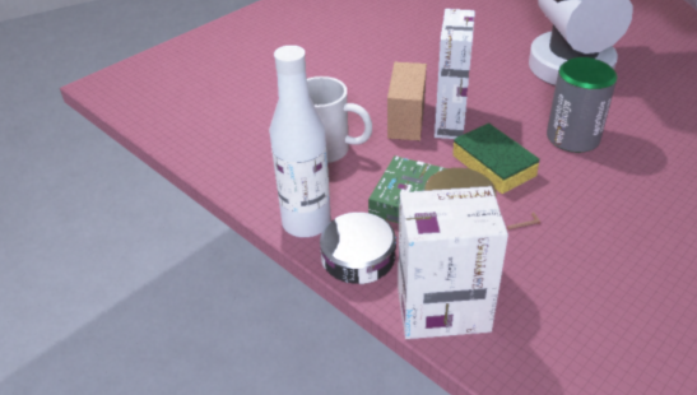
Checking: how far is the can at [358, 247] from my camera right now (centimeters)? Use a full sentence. From the viewpoint of this photo, the can at [358, 247] is 73.7 centimetres away.
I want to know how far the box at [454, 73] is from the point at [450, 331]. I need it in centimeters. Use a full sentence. The straight-line distance between the box at [454, 73] and the point at [450, 331] is 34.7 centimetres.
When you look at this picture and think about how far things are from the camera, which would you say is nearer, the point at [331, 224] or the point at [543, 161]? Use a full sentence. Comparing the point at [331, 224] with the point at [543, 161], the nearer to the camera is the point at [331, 224].
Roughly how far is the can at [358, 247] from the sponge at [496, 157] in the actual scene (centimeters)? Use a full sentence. As the crow flies, the can at [358, 247] to the sponge at [496, 157] is 23.8 centimetres.
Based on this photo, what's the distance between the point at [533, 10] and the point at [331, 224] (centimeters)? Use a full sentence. Measured in 3D, the distance from the point at [533, 10] to the point at [331, 224] is 68.2 centimetres.
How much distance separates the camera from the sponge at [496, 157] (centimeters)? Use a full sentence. Looking through the camera, the sponge at [496, 157] is about 85.3 centimetres away.
